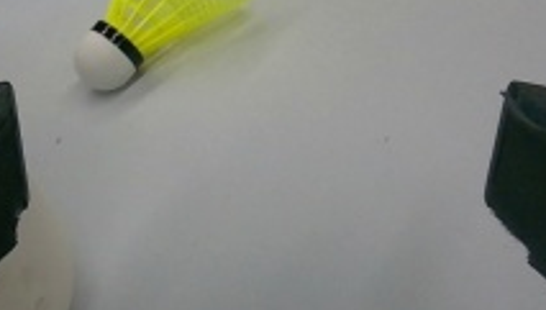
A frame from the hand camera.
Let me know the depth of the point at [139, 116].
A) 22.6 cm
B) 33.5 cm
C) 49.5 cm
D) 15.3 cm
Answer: A
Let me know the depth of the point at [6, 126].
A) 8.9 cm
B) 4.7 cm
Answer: A
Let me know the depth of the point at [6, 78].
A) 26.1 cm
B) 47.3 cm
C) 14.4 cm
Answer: A
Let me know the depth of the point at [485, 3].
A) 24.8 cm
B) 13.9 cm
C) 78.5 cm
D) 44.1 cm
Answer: A
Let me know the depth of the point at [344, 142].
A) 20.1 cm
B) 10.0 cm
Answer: A
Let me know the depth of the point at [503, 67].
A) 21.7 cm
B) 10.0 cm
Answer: A
